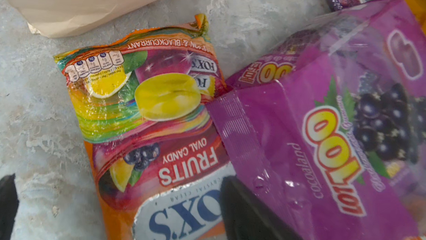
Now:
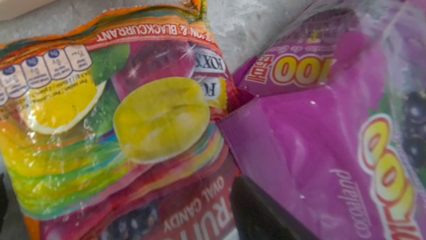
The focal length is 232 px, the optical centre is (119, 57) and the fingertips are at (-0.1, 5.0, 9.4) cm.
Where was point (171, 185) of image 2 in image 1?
[168, 135]
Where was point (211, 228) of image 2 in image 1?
[195, 168]
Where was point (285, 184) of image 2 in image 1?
[256, 152]
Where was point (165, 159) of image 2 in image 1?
[165, 120]
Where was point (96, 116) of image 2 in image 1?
[125, 90]
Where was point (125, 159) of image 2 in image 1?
[140, 116]
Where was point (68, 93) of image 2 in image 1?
[110, 77]
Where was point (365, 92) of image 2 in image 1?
[309, 88]
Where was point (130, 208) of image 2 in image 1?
[142, 144]
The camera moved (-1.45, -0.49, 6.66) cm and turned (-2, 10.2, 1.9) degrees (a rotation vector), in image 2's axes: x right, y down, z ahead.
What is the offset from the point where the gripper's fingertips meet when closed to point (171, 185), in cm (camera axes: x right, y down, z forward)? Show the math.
Same point in image 1: (168, 135)
Lens distortion: small
Corrected for the turn = (168, 135) rotated by (2, -10.2, -1.9) degrees = (128, 124)
Parallax in y = 124 - 185 = -61 px
Pixels from centre = 124 - 57 = 67 px
Depth = (focal length * move down - pixels from centre * move ahead) / parallax = (232 * (-0.49) - 67 * 6.66) / (-61) = (-113.68 - 446.22) / (-61) = -559.9 / (-61) = 9.2 cm
Right of the camera ≈ 2.1 cm
Down from the camera ≈ 4.7 cm
From the fingertips = (right, down, depth) - fingertips = (2.1, 4.7, 9.2) - (-0.1, 5.0, 9.4) = (2.2, -0.3, -0.2) cm
Would closing now pinch that exact spot? maybe
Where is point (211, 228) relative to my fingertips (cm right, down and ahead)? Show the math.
Same point in image 1: (195, 168)
Lens distortion: small
Corrected for the turn = (195, 168) rotated by (2, -10.2, -1.9) degrees = (154, 152)
Parallax in y = 152 - 228 = -76 px
Pixels from centre = 152 - 57 = 95 px
Depth = (focal length * move down - pixels from centre * move ahead) / parallax = (232 * (-0.49) - 95 * 6.66) / (-76) = (-113.68 - 632.7) / (-76) = -746.38 / (-76) = 9.8 cm
Right of the camera ≈ 4.0 cm
Down from the camera ≈ 6.8 cm
From the fingertips = (right, down, depth) - fingertips = (4.0, 6.8, 9.8) - (-0.1, 5.0, 9.4) = (4.1, 1.8, 0.4) cm
Would closing now pinch that exact spot? maybe
